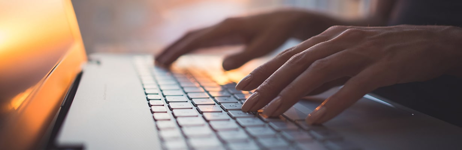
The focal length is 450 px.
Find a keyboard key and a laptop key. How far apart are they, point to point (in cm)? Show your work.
Keyboard key: pixel (296, 135), depth ≈ 22.3 cm
Laptop key: pixel (325, 135), depth ≈ 22.7 cm
Gap across the image ≈ 1.5 cm
Depth gap = 22.7 - 22.3 = 0.4 cm
Total distance = √(gap across the image² + depth gap²) = √(1.5² + 0.4²) = 1.6 cm
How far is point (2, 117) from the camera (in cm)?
20.6
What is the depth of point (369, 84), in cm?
25.4
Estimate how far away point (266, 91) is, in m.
0.269
